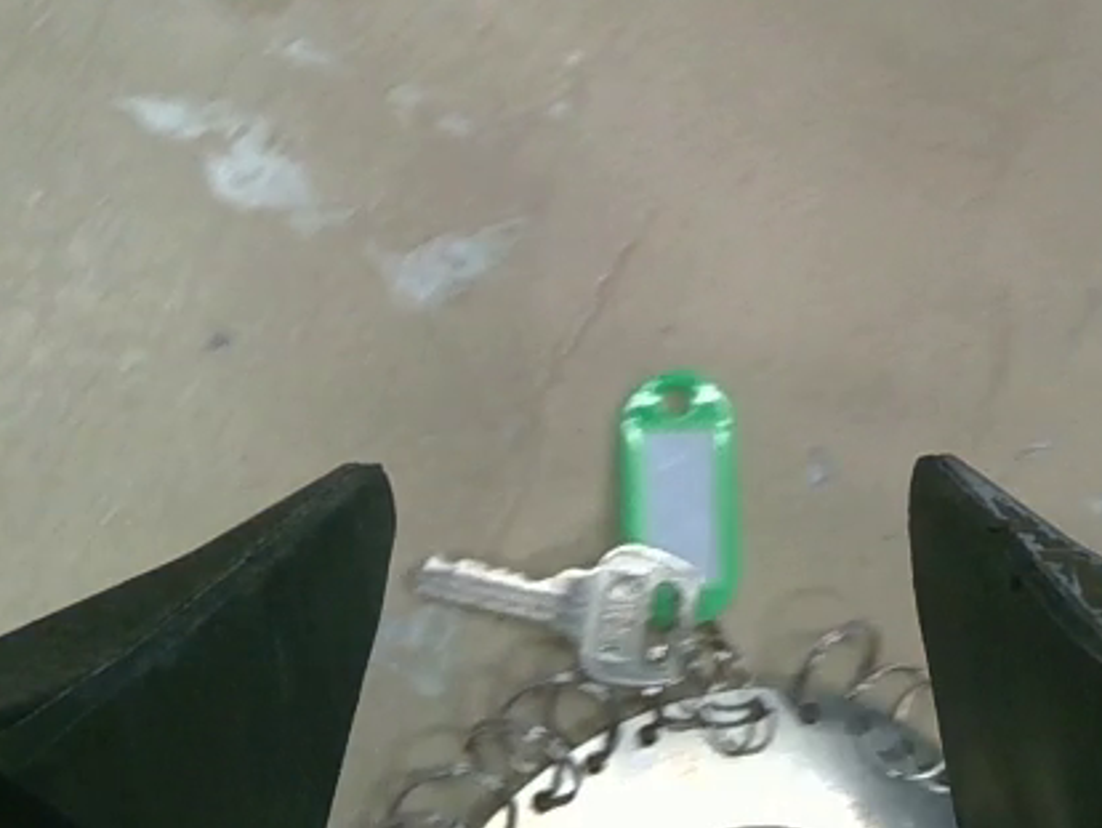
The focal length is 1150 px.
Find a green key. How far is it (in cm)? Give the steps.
Pixel: (674, 477)
Edges: (620, 499), (739, 494)
Size in the image = √((739 − 620)² + (499 − 494)²) = 119 px
Real size ≈ 2.3 cm
Depth = focal length × real size ÷ size in the image = 1150 × 2.3 ÷ 119 = 22.2 cm
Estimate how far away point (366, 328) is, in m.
0.21
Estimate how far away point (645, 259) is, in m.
0.23
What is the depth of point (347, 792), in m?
0.20
